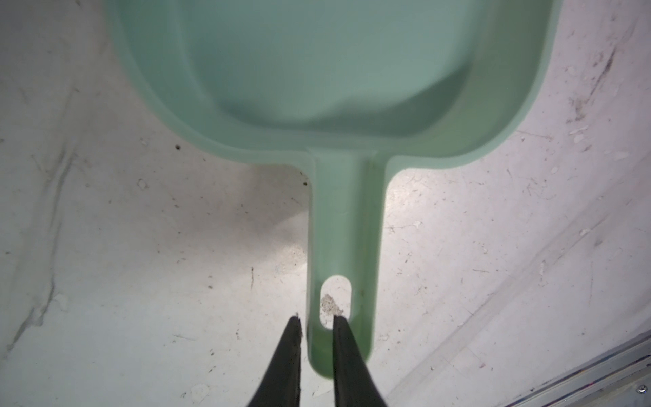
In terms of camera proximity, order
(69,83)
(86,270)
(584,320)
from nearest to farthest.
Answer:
(69,83) → (86,270) → (584,320)

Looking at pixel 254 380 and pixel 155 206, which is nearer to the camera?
pixel 155 206

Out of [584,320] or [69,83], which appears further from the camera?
[584,320]

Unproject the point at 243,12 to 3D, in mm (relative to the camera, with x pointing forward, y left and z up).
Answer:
(88, 29, 68)

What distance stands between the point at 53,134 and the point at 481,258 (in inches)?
8.87

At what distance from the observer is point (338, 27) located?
94 millimetres

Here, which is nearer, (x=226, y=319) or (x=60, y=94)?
(x=60, y=94)

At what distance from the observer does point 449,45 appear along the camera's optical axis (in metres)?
0.102

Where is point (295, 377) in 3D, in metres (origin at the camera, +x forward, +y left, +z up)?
(0.064, 0.007, -0.046)

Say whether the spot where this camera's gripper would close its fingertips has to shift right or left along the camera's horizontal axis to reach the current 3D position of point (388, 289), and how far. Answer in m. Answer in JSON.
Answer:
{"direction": "right", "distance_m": 0.044}

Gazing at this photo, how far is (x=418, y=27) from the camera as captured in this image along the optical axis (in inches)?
3.85

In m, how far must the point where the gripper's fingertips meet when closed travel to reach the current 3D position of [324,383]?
0.101

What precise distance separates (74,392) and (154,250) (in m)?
0.110

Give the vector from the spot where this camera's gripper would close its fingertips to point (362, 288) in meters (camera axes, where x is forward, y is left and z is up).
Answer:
(0.001, -0.019, 0.017)

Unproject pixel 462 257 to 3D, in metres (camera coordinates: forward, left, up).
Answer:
(0.143, -0.089, -0.033)

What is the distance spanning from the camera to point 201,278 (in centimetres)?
12.3

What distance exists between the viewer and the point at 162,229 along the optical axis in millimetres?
111

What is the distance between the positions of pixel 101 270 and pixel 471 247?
20.5 cm

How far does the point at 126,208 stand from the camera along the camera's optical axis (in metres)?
0.106

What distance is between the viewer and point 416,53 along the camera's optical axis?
10.1 centimetres

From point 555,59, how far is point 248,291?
191 millimetres

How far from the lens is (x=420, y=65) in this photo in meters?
0.103

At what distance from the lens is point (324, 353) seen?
87mm

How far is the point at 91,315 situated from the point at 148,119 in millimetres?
105

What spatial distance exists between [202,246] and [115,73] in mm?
76

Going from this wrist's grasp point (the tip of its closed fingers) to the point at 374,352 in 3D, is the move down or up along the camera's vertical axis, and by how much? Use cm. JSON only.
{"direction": "down", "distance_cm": 4.9}

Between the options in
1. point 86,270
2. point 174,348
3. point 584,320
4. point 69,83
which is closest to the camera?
point 69,83
